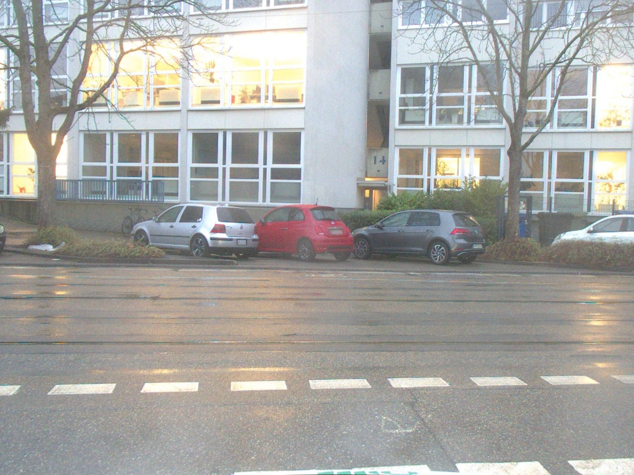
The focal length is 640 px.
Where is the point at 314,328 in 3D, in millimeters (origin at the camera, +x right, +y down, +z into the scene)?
(-31, 1051, 7777)

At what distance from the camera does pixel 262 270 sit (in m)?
14.8

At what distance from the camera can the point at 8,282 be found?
1146cm

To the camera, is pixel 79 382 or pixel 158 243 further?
pixel 158 243

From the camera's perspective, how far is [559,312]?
9179 mm

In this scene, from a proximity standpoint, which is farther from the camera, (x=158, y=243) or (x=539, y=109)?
(x=539, y=109)

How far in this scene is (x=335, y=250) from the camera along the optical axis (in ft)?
56.7

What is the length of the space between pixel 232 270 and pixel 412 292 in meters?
5.01

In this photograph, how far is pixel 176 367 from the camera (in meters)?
5.95

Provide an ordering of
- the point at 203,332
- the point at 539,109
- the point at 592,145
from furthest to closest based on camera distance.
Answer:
the point at 539,109 > the point at 592,145 > the point at 203,332

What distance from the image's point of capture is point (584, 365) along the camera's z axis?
6.25 metres

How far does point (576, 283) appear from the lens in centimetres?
1336

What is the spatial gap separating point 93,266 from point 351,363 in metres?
10.4

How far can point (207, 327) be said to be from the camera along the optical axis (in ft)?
25.2

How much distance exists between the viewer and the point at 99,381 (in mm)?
5490

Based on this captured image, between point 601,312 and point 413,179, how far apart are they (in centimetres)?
2493

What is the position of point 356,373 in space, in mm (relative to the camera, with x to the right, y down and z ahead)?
(353, 1176, 5812)

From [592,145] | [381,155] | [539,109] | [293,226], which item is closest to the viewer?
[293,226]

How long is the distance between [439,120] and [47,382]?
90.5 ft

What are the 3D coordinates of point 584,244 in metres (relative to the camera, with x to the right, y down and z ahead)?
(7.42, 0.18, 17.56)

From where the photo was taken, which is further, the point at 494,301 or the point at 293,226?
the point at 293,226

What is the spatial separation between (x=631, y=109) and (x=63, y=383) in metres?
29.3

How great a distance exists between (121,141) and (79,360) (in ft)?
88.9
